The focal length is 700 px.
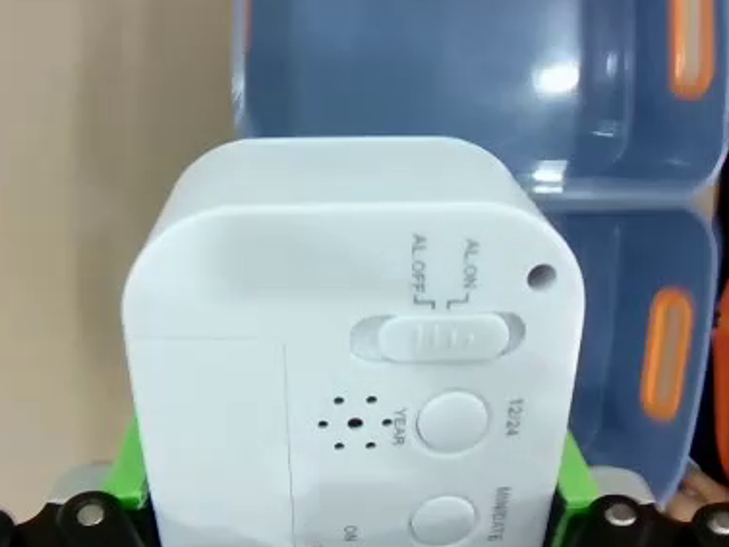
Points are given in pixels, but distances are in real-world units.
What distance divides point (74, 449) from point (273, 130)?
22.1 cm

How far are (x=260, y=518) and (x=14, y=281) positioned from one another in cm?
31.0

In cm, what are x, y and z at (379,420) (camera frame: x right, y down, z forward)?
(0.2, 2.1, 10.0)

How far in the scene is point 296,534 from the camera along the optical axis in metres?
0.11

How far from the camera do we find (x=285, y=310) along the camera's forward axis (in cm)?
9.3

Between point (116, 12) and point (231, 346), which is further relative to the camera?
point (116, 12)

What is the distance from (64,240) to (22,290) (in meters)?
0.04

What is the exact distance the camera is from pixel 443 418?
0.329 ft

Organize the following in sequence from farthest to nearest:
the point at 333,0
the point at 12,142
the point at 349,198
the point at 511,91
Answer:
the point at 511,91, the point at 333,0, the point at 12,142, the point at 349,198

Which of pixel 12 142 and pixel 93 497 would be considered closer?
pixel 93 497

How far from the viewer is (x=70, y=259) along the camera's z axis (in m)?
0.36

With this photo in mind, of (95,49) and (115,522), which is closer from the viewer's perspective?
(115,522)

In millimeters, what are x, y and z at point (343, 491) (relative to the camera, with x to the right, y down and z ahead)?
(-3, 34, 104)

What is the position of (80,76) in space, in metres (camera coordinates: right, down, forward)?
(-0.153, -0.106, 0.347)

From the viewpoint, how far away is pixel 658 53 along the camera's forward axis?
0.41m

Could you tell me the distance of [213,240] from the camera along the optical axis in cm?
8.9

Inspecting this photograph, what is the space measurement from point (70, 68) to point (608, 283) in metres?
0.37

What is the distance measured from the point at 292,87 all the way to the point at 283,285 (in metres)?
0.30

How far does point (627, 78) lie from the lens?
1.417 ft

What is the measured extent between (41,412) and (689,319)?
1.289 ft

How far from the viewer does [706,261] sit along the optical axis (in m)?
0.39

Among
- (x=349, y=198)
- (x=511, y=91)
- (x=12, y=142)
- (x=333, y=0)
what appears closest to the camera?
(x=349, y=198)

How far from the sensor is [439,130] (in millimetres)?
401
